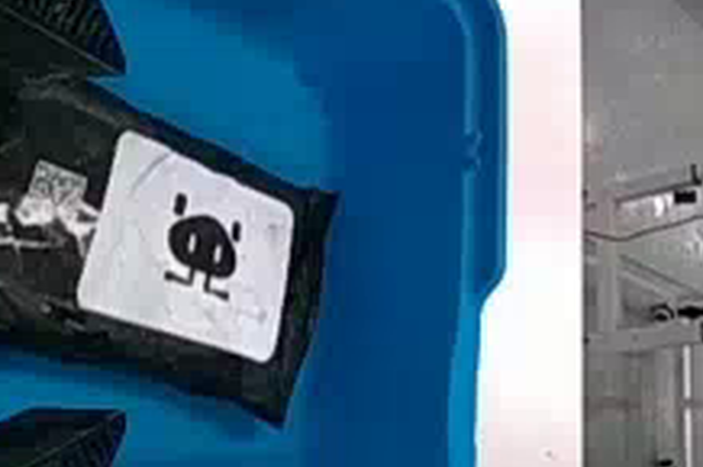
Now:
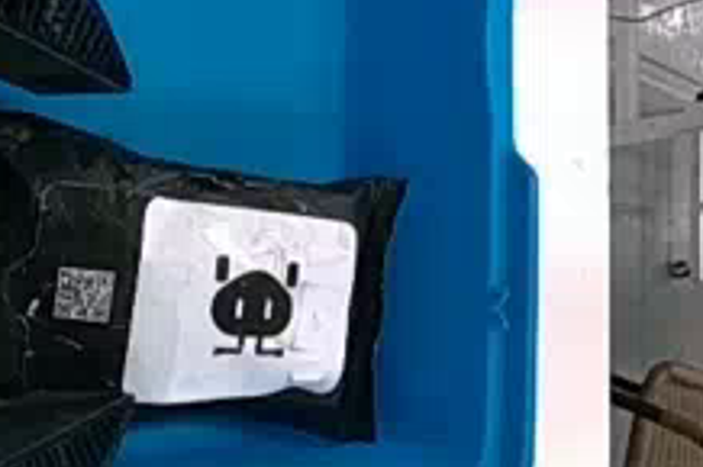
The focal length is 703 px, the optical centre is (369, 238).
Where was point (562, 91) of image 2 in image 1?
[536, 372]
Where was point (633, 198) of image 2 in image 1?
[616, 390]
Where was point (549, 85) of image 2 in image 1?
[522, 367]
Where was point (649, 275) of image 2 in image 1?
out of view
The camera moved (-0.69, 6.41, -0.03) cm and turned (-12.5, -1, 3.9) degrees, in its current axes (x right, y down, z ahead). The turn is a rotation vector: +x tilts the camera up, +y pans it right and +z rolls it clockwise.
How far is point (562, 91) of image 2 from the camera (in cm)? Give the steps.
Match in image 1: (536, 372)
Lens distortion: small
Corrected for the turn = (536, 372) rotated by (12.5, 1, -3.9) degrees = (550, 205)
Parallax in y = 205 - 91 = 114 px
Pixels from centre = 205 - 238 = -33 px
Depth = (focal length × move down - pixels from centre × move ahead) / parallax = (703 × 6.41 - (-33) × (-0.03)) / 114 = (4506.23 - 0.99) / 114 = 4505.24 / 114 = 39.5 cm
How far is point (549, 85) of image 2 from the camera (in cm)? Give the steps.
Match in image 1: (522, 367)
Lens distortion: small
Corrected for the turn = (522, 367) rotated by (12.5, 1, -3.9) degrees = (536, 202)
Parallax in y = 202 - 85 = 117 px
Pixels from centre = 202 - 238 = -36 px
Depth = (focal length × move down - pixels from centre × move ahead) / parallax = (703 × 6.41 - (-36) × (-0.03)) / 117 = (4506.23 - 1.08) / 117 = 4505.15 / 117 = 38.5 cm
